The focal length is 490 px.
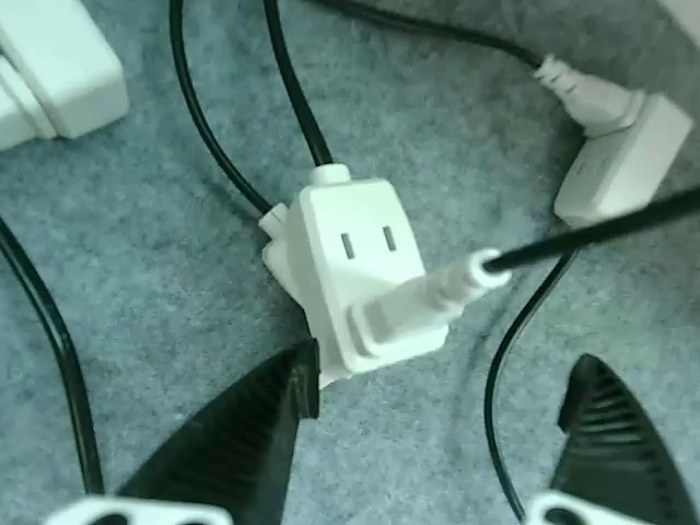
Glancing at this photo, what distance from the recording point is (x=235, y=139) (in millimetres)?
163

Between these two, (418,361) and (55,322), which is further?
(418,361)

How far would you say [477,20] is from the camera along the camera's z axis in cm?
18.8

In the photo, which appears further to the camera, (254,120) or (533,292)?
(533,292)

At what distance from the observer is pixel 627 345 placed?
0.221 meters

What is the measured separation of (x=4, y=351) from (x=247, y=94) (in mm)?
107

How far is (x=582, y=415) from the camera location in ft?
0.321

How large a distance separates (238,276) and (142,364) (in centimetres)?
4.1

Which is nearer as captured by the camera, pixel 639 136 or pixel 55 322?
pixel 55 322

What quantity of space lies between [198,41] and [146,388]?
0.112 meters

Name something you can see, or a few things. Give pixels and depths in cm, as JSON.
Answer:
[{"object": "white block", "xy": [350, 257], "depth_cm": 14.3}, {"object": "white plug", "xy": [398, 311], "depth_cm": 12.5}]

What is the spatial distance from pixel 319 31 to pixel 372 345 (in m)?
0.109

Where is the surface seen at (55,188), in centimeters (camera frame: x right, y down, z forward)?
(-9.1, -2.2, 14.7)

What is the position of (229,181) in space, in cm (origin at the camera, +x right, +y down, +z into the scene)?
(-4.4, -2.7, 16.3)

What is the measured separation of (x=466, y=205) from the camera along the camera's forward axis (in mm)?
191

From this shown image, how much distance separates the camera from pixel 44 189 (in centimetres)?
14.6

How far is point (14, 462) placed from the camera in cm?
14.8

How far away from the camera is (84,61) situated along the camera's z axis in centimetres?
12.1
